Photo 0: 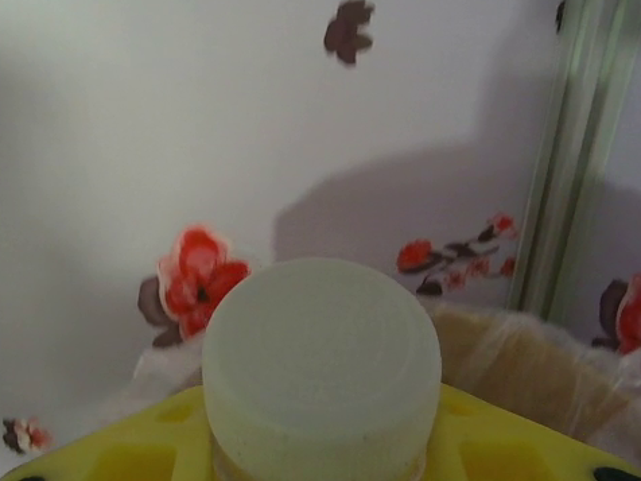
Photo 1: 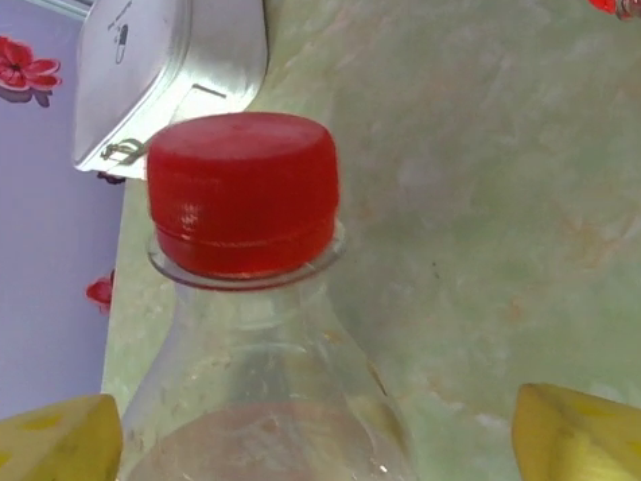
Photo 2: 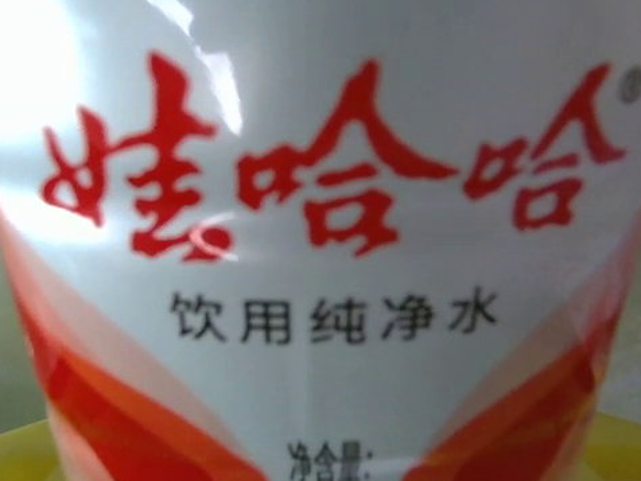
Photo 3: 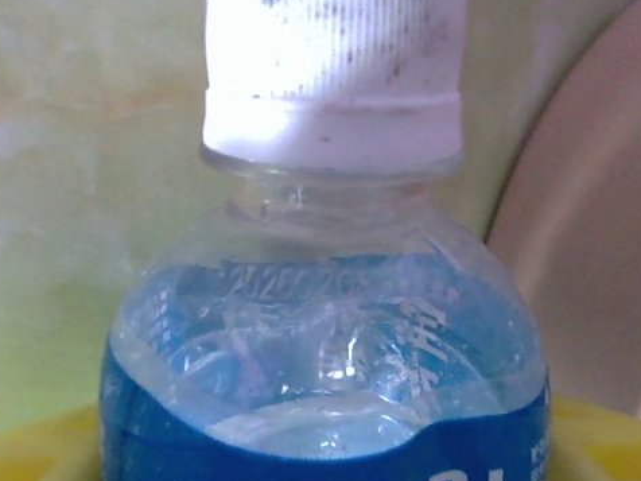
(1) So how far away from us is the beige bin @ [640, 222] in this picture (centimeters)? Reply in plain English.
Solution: It's roughly 11.7 centimetres from the lens.
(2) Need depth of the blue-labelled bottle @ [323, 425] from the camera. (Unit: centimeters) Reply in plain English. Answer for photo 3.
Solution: About 5.7 centimetres.
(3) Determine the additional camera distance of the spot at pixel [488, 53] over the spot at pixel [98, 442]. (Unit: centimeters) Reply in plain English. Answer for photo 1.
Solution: Something like 21.1 centimetres.
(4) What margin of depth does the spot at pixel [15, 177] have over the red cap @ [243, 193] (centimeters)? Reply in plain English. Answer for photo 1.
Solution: It's 60.7 centimetres farther away.
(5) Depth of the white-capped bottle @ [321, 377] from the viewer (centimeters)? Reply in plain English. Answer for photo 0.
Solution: I'd estimate 6.8 centimetres.
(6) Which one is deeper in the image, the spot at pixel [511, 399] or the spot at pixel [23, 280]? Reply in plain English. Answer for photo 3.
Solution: Looks like the spot at pixel [23, 280].
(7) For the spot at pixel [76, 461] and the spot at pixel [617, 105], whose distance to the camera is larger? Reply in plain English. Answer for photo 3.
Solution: That's the spot at pixel [617, 105].
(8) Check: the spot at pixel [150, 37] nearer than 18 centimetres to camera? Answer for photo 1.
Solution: nope
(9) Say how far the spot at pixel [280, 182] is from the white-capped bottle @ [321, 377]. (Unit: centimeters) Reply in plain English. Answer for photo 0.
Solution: 31.3 centimetres or so.
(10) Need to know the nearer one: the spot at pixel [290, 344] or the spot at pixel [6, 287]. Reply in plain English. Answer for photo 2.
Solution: Looks like the spot at pixel [290, 344].
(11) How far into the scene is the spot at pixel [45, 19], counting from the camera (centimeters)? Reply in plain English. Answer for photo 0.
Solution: Its depth is about 28.9 centimetres.
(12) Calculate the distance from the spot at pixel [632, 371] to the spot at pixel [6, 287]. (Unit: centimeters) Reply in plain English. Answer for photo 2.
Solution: Close to 18.2 centimetres.
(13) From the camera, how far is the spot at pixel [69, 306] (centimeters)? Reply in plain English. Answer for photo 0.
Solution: I'd say 38.9 centimetres.
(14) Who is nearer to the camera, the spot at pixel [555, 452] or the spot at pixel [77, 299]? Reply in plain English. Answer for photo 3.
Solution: The spot at pixel [555, 452], by the look of it.
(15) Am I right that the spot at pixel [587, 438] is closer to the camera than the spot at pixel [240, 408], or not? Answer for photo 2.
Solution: nope
